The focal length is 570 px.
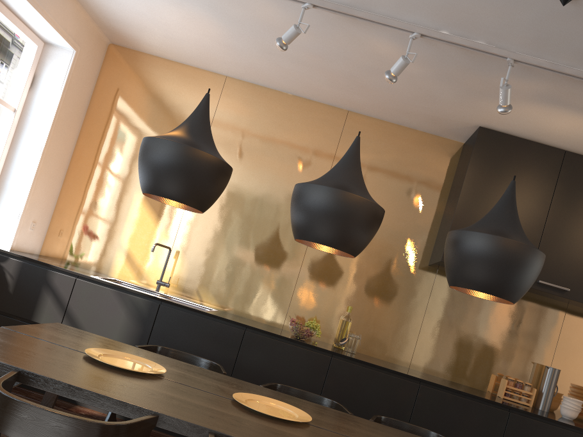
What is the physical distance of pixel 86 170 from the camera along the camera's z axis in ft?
15.9

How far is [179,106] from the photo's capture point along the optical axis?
490cm

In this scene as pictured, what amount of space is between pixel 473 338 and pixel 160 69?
11.3 feet

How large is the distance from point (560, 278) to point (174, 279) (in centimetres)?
298

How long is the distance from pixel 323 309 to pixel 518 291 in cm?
245

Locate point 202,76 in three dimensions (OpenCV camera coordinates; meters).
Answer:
(-0.75, -1.20, 4.93)

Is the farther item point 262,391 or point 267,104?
point 267,104

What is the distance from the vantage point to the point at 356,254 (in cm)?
241

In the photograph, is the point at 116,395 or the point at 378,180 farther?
the point at 378,180

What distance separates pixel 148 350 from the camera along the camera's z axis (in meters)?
3.17

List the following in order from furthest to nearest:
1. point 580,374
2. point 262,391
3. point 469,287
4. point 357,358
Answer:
point 580,374 → point 357,358 → point 262,391 → point 469,287

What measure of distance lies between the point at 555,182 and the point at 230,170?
2.75 meters

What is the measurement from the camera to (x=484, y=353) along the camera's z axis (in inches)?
176

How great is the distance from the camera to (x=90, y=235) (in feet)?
15.7

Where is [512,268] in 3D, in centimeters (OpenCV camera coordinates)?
(88, 20, 222)

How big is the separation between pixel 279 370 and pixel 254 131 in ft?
6.69

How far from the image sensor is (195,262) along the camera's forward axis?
4.69m

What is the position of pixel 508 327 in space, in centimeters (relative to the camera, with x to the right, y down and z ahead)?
(175, 88, 448)

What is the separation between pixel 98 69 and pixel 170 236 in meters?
1.55

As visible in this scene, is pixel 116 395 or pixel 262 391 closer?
pixel 116 395

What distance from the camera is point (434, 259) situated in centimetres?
438

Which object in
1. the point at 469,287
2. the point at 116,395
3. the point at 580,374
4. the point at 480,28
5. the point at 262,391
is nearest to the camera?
the point at 116,395

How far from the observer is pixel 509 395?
4253 mm
